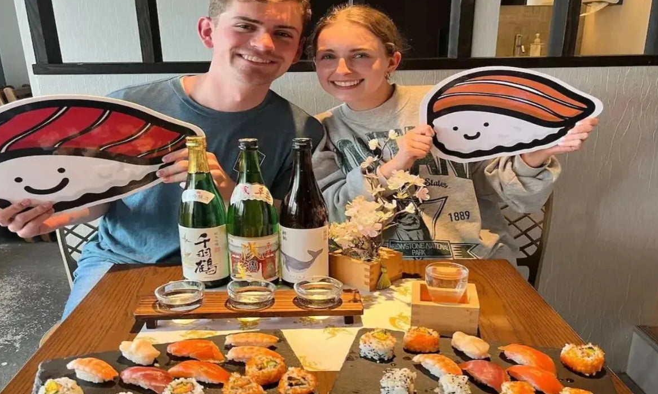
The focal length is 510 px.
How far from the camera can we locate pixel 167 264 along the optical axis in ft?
3.80

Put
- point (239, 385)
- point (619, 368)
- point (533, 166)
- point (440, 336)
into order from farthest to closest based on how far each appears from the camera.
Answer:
point (619, 368)
point (533, 166)
point (440, 336)
point (239, 385)

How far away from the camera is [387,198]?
1.20 meters

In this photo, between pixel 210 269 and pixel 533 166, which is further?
pixel 533 166

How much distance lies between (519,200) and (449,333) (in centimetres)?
62

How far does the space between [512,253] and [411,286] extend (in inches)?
21.8

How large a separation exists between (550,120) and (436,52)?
3.13 meters

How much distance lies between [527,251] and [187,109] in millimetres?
1121

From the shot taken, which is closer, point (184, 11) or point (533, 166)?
point (533, 166)

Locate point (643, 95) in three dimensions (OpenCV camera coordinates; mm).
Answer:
(1011, -327, 1681)

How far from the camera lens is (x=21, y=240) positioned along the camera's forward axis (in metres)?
3.40

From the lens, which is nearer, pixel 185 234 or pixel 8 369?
pixel 185 234

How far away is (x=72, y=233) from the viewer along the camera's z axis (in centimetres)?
164

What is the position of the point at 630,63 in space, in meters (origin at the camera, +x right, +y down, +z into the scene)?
(0.95, -0.42, 1.65)

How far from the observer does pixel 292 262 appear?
3.09 ft

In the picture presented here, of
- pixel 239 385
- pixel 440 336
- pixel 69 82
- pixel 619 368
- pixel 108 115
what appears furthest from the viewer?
pixel 619 368

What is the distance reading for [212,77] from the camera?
1.35m

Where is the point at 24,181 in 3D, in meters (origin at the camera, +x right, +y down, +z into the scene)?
(-0.62, -0.03, 1.01)

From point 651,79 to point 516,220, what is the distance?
0.63 m

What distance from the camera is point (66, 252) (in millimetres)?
1510

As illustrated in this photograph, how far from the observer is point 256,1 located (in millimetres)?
1208

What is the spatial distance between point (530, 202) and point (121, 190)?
102cm

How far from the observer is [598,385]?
2.35ft
